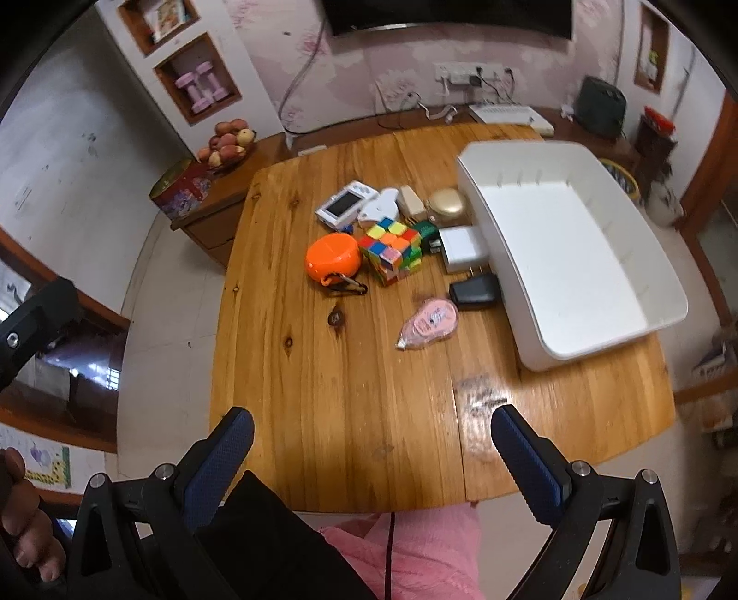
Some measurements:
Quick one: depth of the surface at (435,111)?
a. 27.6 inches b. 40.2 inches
b. 40.2 inches
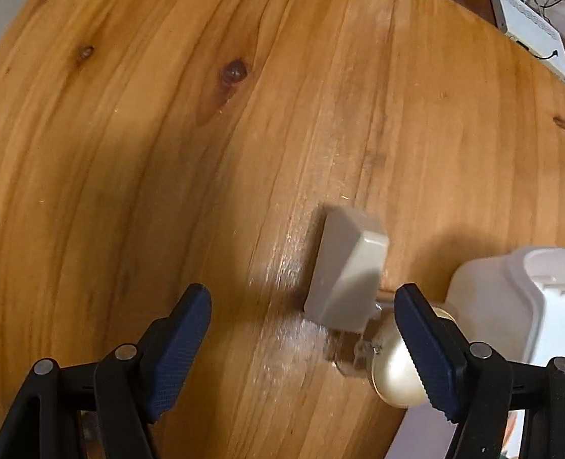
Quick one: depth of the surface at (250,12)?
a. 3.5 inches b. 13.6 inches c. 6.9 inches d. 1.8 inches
c. 6.9 inches
